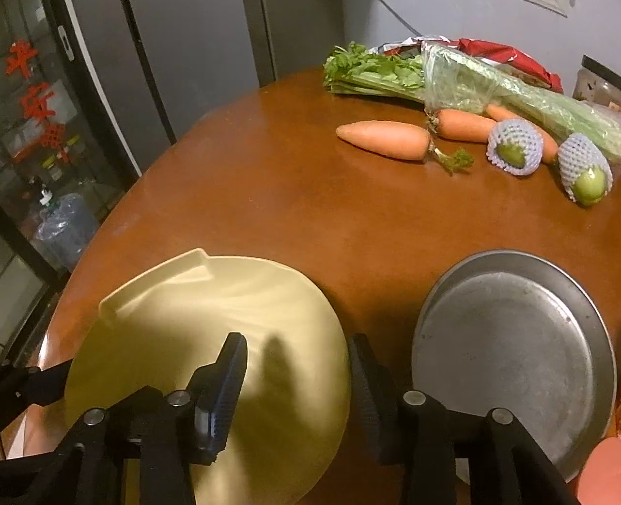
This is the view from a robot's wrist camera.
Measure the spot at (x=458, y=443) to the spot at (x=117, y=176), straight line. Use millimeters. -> 1848 mm.
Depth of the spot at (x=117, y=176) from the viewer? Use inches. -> 56.1 in.
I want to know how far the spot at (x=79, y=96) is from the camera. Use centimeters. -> 101.1 cm.
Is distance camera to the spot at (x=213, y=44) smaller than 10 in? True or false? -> False.
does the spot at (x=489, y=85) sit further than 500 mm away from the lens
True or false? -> False.
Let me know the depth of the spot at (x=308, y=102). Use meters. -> 0.347 m.
